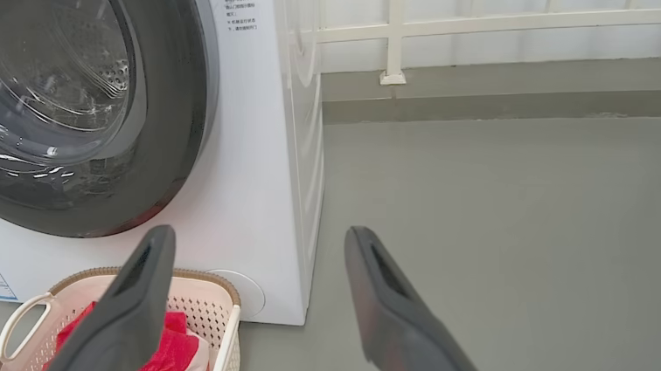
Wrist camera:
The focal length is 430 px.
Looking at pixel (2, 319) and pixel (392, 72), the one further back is pixel (392, 72).
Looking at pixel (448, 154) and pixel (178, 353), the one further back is pixel (448, 154).
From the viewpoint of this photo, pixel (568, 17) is 1.30 meters away.
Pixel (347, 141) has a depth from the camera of 1.25 meters.
